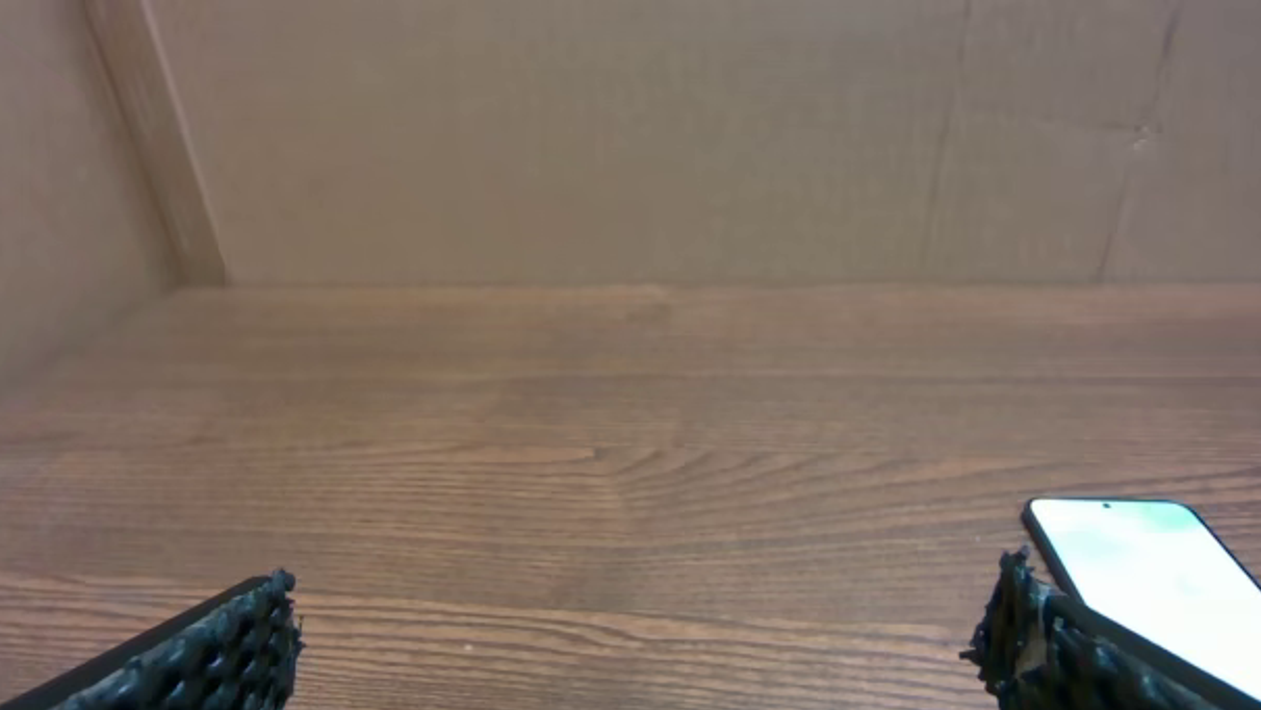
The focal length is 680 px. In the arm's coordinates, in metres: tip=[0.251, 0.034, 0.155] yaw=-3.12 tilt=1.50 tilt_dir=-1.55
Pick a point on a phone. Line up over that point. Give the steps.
Phone: at (1139, 559)
Where the gripper would land: below the image
Gap right in the image ≈ 0.228 m
Gap up in the image ≈ 0.154 m
Image right, in the arm's axes = (cos(yaw), sin(yaw)) = (cos(-3.12), sin(-3.12)) = (-1.000, -0.022)
Image up, in the arm's axes = (-sin(yaw), cos(yaw)) = (0.022, -1.000)
Move = gap right × image right + gap up × image up = 0.228 × (-1.000, -0.022) + 0.154 × (0.022, -1.000) = (-0.225, -0.159) m
Target = tip + move = (0.251, 0.034) + (-0.225, -0.159) = (0.026, -0.125) m
Distance to move = √((-0.225)² + (-0.159)²) = 0.276 m
Lined up already (within 0.02 m)? 0.276 ≥ 0.02, so no
